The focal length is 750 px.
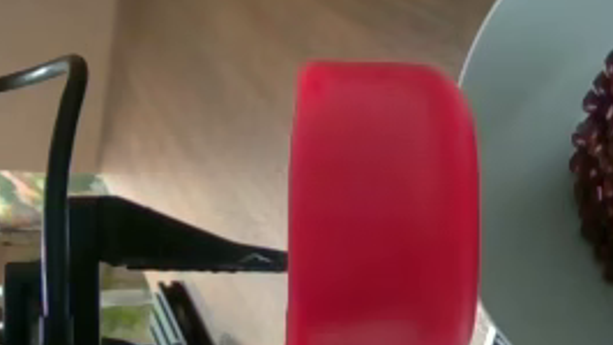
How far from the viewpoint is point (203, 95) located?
2.192 ft

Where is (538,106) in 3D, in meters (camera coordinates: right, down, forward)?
(0.073, -0.020, 0.237)

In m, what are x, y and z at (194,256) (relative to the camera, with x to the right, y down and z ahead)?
(-0.036, 0.027, 0.237)

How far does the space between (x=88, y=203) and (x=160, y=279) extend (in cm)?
55.7

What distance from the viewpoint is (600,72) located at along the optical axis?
23.3 cm

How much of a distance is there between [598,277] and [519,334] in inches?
1.43

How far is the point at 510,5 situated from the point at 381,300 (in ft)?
0.486

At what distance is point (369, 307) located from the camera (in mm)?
89

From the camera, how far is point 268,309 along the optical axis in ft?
1.773

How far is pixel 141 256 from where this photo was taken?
22.6 centimetres

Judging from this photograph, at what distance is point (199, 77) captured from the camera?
681mm

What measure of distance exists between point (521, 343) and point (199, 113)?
0.510 metres

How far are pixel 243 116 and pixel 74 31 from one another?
1.443 feet

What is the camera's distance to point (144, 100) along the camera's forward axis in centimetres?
83.9

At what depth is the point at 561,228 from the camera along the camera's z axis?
0.236 meters

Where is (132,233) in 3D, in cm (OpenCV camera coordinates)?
(-5.3, 1.9, 22.5)

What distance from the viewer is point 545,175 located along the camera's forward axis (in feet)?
0.789

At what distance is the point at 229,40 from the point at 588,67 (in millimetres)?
424
